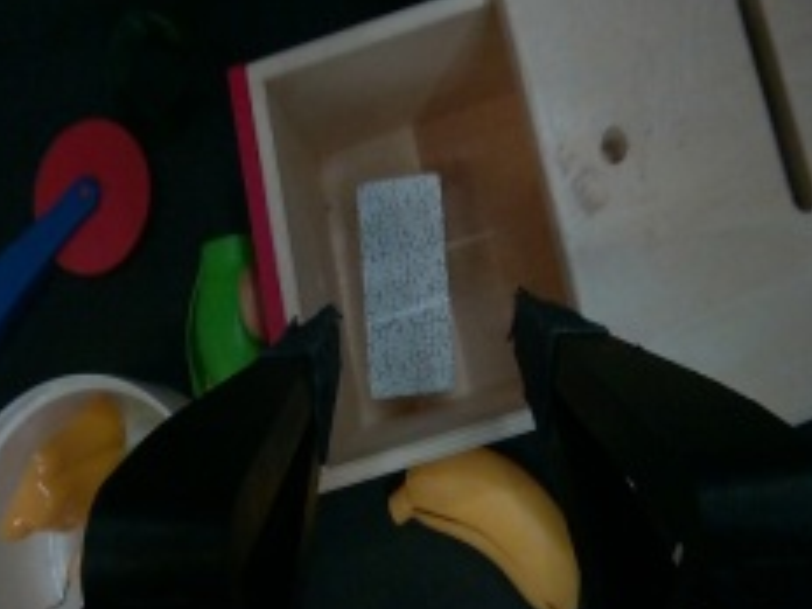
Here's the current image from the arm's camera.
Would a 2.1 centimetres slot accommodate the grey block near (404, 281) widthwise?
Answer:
nope
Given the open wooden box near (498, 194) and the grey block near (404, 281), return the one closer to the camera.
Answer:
the grey block
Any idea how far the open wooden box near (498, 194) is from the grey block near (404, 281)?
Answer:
6.9 centimetres
